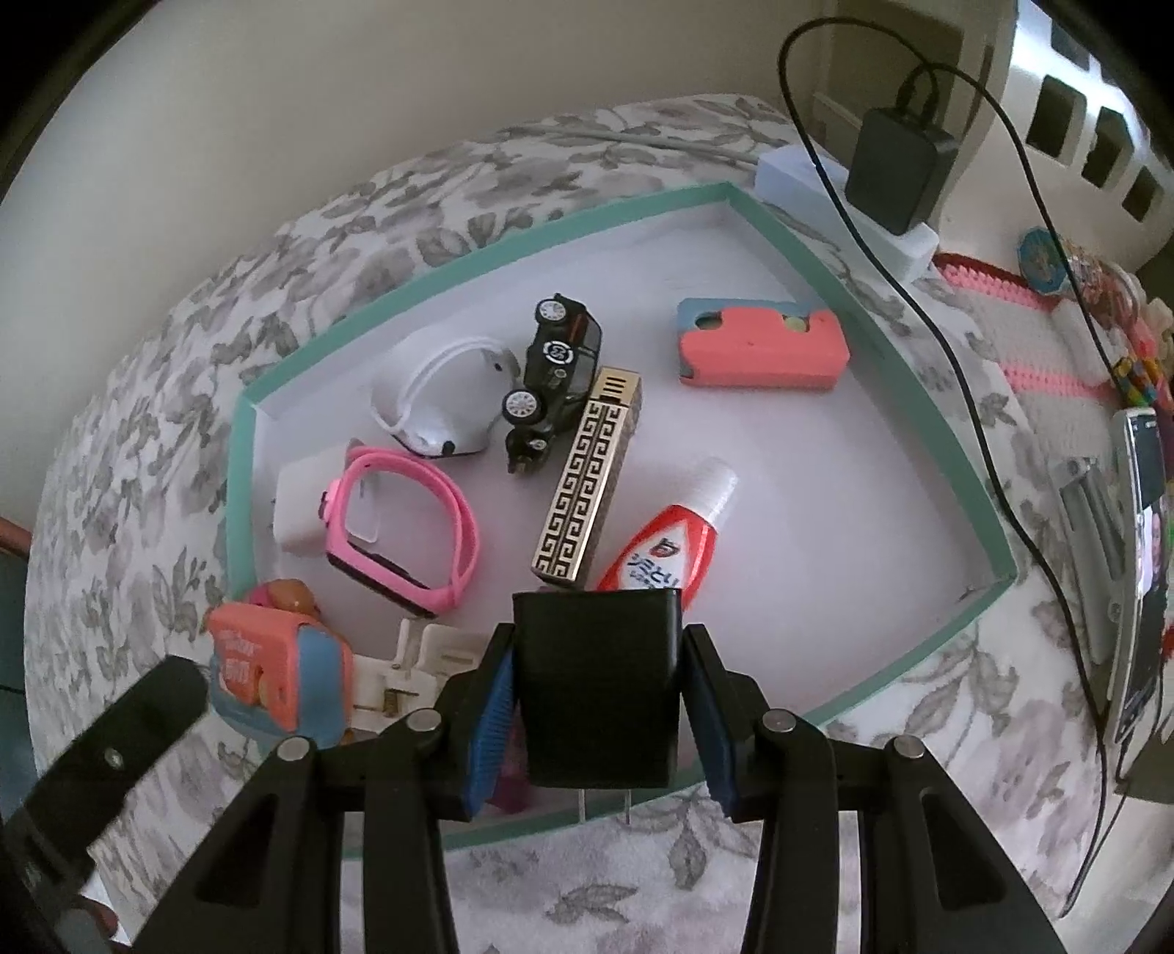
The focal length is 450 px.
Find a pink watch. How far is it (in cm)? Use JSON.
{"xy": [408, 525], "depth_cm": 17.7}
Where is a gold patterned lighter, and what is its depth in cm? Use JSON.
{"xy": [591, 487], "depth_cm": 14.8}
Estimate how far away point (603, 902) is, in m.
0.123
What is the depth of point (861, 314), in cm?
15.2
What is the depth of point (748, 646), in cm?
14.6
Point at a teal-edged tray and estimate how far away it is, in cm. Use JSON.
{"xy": [795, 245], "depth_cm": 16.9}
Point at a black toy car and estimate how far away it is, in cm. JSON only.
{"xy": [555, 374], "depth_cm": 15.4}
